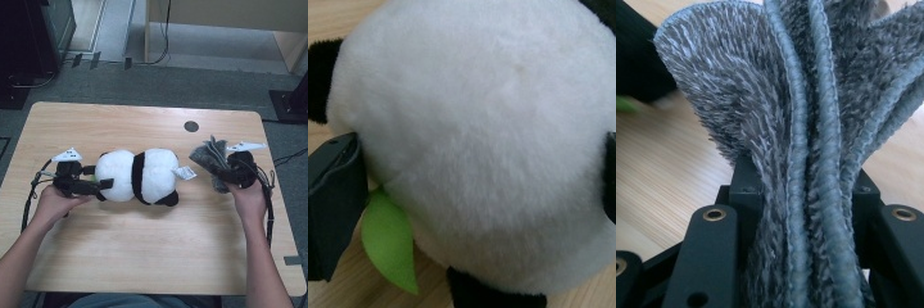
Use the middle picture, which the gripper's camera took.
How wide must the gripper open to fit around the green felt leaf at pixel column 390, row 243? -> It's about 1.5 centimetres across.
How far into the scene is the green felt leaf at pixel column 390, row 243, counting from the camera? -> The depth is 8.7 centimetres.
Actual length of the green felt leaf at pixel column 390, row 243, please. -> Around 2.8 centimetres, longest side.
